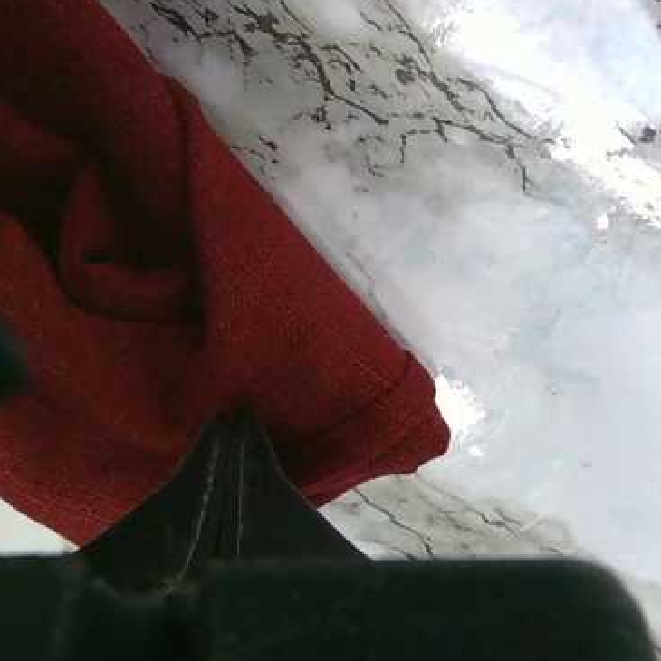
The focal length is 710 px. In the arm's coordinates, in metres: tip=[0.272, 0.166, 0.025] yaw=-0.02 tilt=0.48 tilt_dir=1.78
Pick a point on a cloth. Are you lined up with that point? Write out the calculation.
Cloth: at (169, 305)
Spot straight below the gripper: (243, 406)
Offset right in the picture ≈ -0.013 m
Offset up in the picture ≈ 0.029 m
Picture right, in the arm's axes = (cos(yaw), sin(yaw)) = (cos(-0.02), sin(-0.02)) = (1.000, -0.020)
Picture up, in the arm's axes = (-sin(yaw), cos(yaw)) = (0.020, 1.000)
Move = offset right * picture right + offset up * picture up = -0.013 * (1.000, -0.020) + 0.029 * (0.020, 1.000) = (-0.012, 0.029) m
Goal = tip + move = (0.272, 0.166) + (-0.012, 0.029) = (0.260, 0.195) m
Distance to move = sqrt((-0.012)^2 + 0.029^2) = 0.031 m
Lined up (within 0.02 m)? 0.031 >= 0.02, so no
